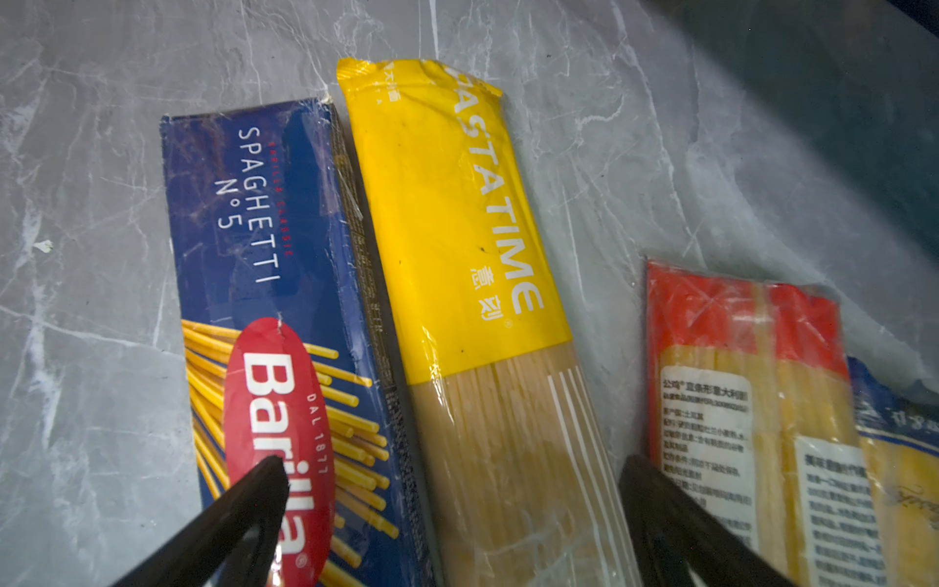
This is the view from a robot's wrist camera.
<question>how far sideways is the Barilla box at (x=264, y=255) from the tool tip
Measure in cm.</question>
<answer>left: 7.3 cm</answer>
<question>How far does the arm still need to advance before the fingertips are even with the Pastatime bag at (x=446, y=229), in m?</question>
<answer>0.079 m</answer>
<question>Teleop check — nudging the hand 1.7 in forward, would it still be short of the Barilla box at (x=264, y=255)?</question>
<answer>yes</answer>
